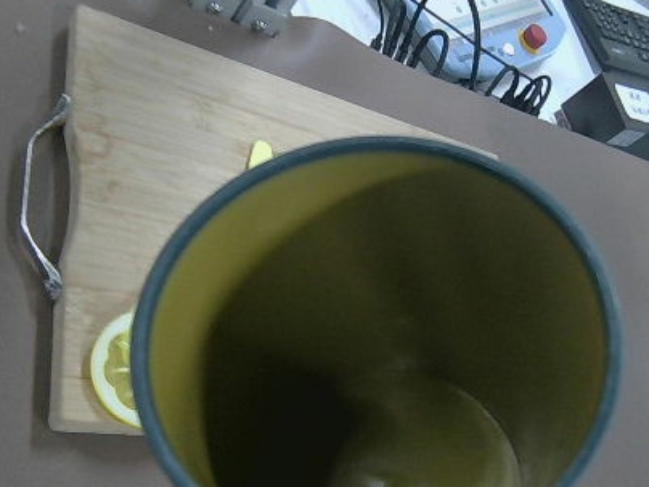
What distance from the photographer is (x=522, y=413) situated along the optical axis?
16.5cm

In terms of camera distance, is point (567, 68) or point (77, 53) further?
point (567, 68)

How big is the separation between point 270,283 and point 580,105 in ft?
2.818

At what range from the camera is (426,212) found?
0.145 metres

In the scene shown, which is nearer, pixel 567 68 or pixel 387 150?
pixel 387 150

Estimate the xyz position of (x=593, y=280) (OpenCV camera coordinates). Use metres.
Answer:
(0.044, 0.006, 0.119)

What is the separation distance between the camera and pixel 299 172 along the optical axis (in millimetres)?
136

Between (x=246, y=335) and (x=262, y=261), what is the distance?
1.9 centimetres

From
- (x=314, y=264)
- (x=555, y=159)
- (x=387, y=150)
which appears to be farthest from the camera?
(x=555, y=159)

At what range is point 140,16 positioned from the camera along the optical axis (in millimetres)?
483

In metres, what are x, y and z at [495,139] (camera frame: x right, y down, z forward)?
(0.149, -0.091, 0.646)

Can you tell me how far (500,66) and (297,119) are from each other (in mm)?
420

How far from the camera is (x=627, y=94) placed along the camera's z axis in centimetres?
92.4

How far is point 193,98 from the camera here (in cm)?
45.6

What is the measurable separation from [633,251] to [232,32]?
16.66 inches

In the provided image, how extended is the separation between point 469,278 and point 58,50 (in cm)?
35.8

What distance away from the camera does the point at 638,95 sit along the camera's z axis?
0.941 m

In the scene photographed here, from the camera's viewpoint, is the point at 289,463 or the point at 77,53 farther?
the point at 77,53

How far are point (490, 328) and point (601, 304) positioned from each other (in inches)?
1.79

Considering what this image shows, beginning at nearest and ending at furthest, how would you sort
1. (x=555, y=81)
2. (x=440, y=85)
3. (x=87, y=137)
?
(x=87, y=137), (x=440, y=85), (x=555, y=81)

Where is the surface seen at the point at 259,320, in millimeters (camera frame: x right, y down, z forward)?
(-14, 16, 158)

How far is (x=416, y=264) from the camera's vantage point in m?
0.157

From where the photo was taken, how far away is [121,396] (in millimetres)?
341
